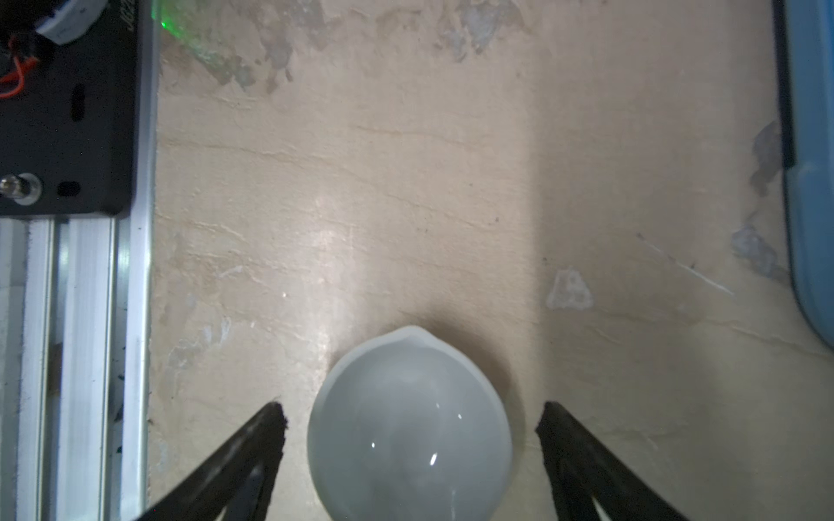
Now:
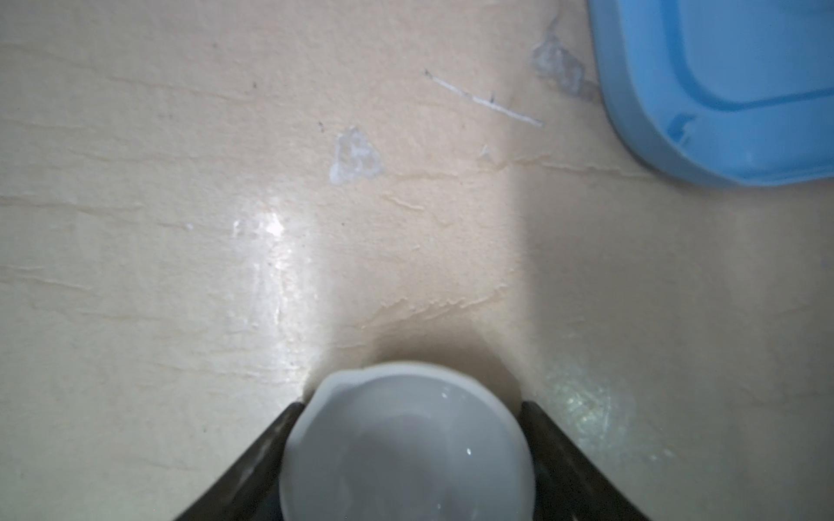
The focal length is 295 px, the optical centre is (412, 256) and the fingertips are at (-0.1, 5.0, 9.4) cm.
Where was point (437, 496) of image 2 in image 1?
out of view
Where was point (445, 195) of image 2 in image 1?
[642, 336]
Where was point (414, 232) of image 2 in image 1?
[611, 361]
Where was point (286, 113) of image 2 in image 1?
[518, 246]
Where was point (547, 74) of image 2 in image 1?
[743, 254]
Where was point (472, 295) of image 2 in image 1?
[655, 426]
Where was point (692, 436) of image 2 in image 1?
out of view
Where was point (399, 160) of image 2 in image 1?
[606, 300]
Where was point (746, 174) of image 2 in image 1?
out of view
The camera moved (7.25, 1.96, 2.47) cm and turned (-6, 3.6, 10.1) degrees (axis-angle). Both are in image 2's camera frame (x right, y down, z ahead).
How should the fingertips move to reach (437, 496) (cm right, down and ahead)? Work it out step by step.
In image 1: out of view, so can't triangulate
Depth ≈ 8.2 cm
Right of the camera ≈ 0.7 cm
Down from the camera ≈ 6.3 cm
Offset = (right, down, depth) − fingertips = (0.7, 6.3, 8.2) − (-0.1, 5.0, 9.4) = (0.8, 1.3, -1.2) cm
If I closed now, would that point be between the fingertips? yes
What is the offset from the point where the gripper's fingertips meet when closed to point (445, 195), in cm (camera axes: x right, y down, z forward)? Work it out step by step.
In image 1: (642, 336)
Lens distortion: small
Without the rotation = (642, 336) rotated by (6, -3.6, -10.1) degrees = (618, 264)
Parallax in x = 618 − 445 = 173 px
Pixels from centre = 618 − 412 = 206 px
Depth = (focal length × move right − pixels from centre × move ahead) ÷ parallax = (295 × 7.25 − 206 × 2.47) ÷ 173 = (2138.75 − 508.82) ÷ 173 = 1629.93 ÷ 173 = 9.4 cm
Right of the camera ≈ 1.1 cm
Down from the camera ≈ -1.8 cm
Offset = (right, down, depth) − fingertips = (1.1, -1.8, 9.4) − (-0.1, 5.0, 9.4) = (1.2, -6.8, 0.0) cm
If I closed now, would that point be between the fingertips? no
